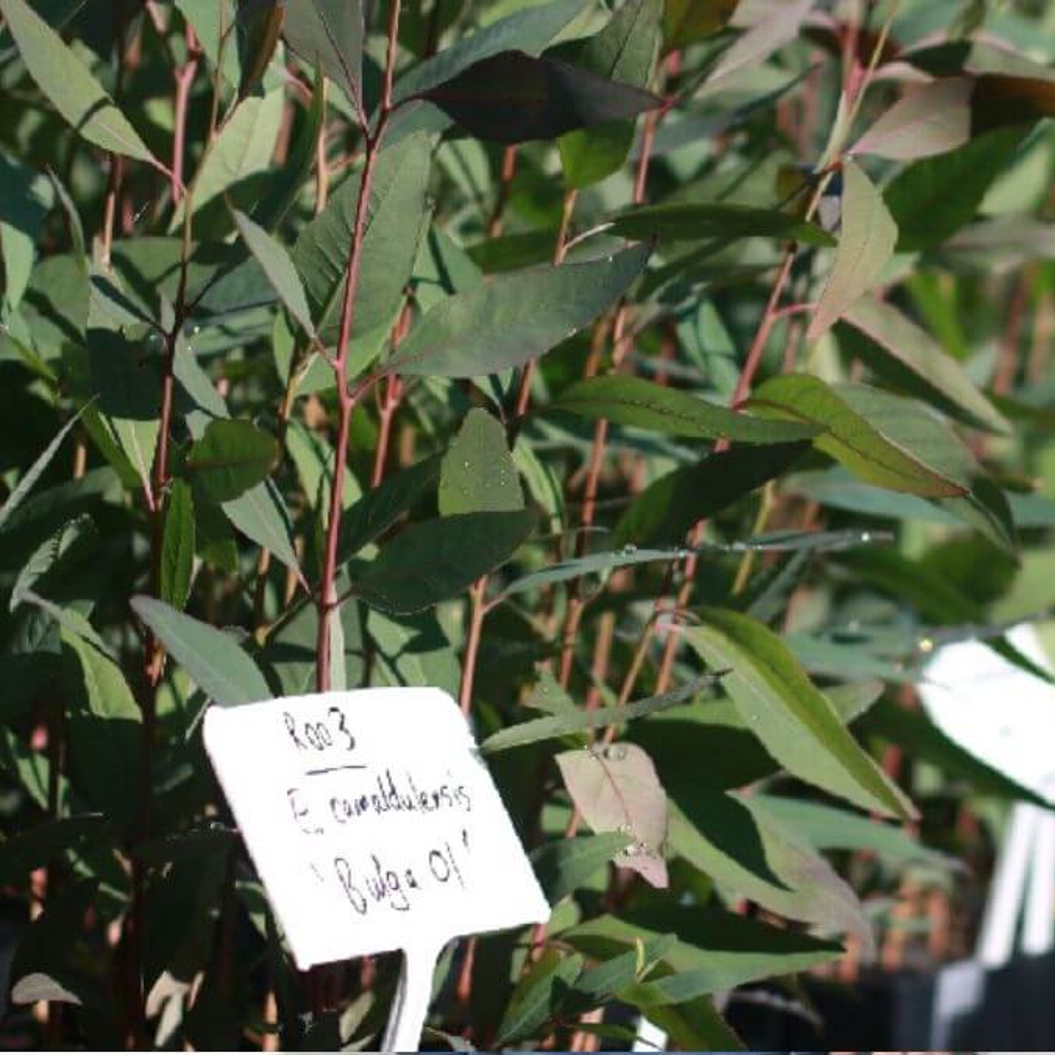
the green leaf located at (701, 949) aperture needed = 0.022m
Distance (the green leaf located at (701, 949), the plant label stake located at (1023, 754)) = 0.258m
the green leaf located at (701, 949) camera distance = 0.853m
